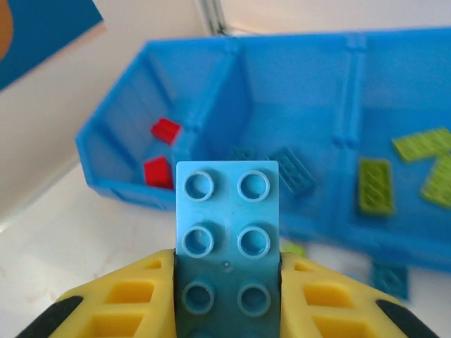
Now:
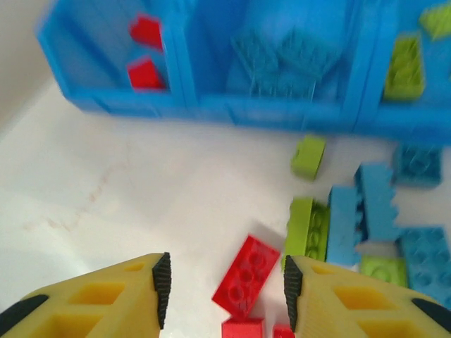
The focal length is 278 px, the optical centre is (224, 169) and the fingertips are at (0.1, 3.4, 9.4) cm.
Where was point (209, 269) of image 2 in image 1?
out of view
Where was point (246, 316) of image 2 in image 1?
out of view
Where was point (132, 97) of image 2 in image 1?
[144, 191]
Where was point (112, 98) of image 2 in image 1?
[127, 190]
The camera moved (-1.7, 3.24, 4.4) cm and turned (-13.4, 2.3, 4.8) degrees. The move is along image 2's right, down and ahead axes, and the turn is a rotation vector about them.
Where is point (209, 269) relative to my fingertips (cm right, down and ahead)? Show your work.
In image 1: out of view, so can't triangulate
Estimated depth ≈ 26.1 cm
Right of the camera = (x - centre x) · depth / focal length = (209 - 224) · 26.1 / 278 = -1.4 cm
Down from the camera = (y - centre y) · depth / focal length = (269 - 169) · 26.1 / 278 = 9.4 cm
From the fingertips = (right, down, depth) - fingertips = (-1.4, 9.4, 26.1) - (0.1, 3.4, 9.4) = (-1.5, 6.0, 16.7) cm
Between the fingers? no
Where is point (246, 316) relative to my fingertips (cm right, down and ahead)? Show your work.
In image 1: out of view, so can't triangulate
Estimated depth ≈ 22.3 cm
Right of the camera ≈ 1.9 cm
Down from the camera ≈ 12.0 cm
From the fingertips = (right, down, depth) - fingertips = (1.9, 12.0, 22.3) - (0.1, 3.4, 9.4) = (1.8, 8.6, 12.9) cm
Between the fingers? no
